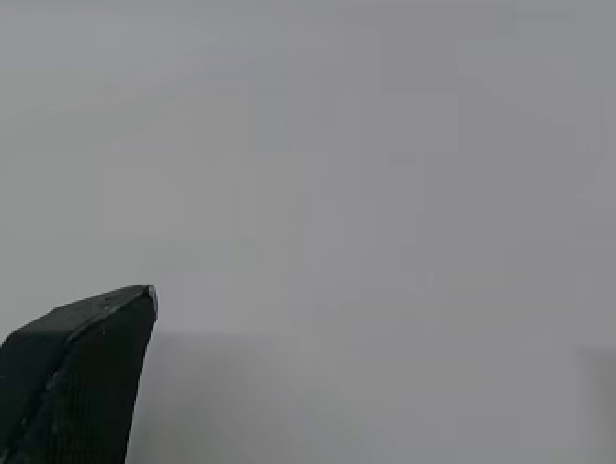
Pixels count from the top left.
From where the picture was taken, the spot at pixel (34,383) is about 7cm away.
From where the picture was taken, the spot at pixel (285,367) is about 12cm away.
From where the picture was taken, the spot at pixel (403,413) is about 11cm away.
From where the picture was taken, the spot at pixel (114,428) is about 8cm away.
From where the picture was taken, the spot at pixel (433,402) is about 12cm away.
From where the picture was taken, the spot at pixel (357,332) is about 12cm away.
